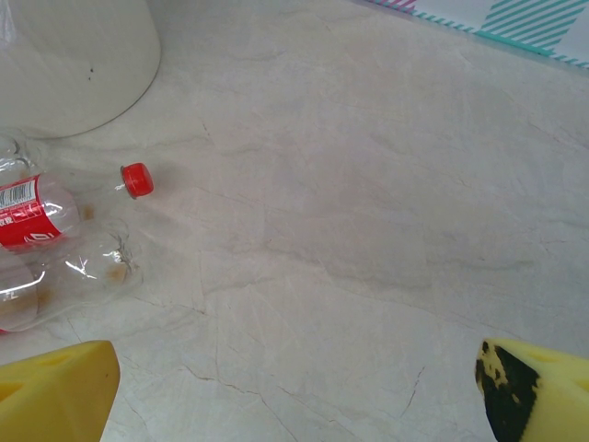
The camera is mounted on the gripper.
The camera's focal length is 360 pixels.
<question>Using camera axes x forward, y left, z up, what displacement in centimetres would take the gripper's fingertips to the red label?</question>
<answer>(20.7, 22.3, 3.3)</answer>
